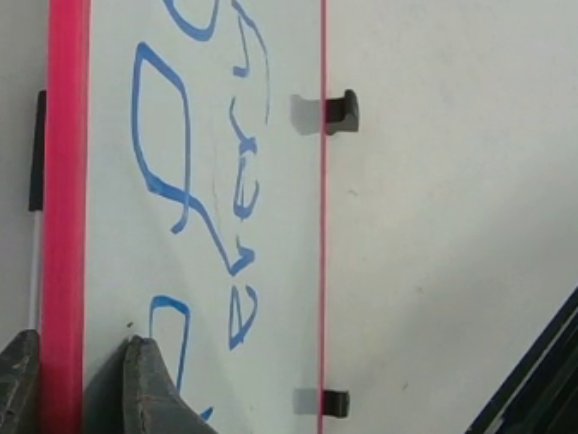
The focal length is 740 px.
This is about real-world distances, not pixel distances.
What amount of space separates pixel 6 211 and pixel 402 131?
24.9cm

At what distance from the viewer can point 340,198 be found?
1.415ft

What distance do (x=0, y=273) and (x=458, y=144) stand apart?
0.304 m

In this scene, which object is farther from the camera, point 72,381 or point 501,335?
point 501,335

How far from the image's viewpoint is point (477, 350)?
0.497m

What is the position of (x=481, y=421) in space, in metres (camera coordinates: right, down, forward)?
(0.116, 0.128, 0.494)

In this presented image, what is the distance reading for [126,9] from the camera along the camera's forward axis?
146 mm

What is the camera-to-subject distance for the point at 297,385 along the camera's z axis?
321 millimetres

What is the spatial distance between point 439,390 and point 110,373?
37.2 cm

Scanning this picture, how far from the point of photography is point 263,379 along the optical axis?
258 millimetres

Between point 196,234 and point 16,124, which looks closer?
point 196,234

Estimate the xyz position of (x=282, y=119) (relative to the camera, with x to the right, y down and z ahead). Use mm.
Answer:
(-4, -37, 294)

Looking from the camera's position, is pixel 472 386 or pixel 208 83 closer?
pixel 208 83

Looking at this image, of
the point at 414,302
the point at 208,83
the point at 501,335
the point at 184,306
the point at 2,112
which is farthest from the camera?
the point at 501,335

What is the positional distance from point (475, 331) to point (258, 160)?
0.285 metres

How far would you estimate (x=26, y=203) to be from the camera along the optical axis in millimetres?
310

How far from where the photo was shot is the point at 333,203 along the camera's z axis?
428mm

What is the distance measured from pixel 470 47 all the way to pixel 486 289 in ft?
0.498

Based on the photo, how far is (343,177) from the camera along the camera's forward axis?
43.5 centimetres

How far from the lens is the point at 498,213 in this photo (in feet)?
1.696

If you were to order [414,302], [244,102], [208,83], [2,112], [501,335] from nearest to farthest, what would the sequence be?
[208,83], [244,102], [2,112], [414,302], [501,335]

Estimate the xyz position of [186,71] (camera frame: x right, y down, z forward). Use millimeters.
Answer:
(-25, -36, 183)

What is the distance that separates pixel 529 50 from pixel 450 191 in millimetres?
124
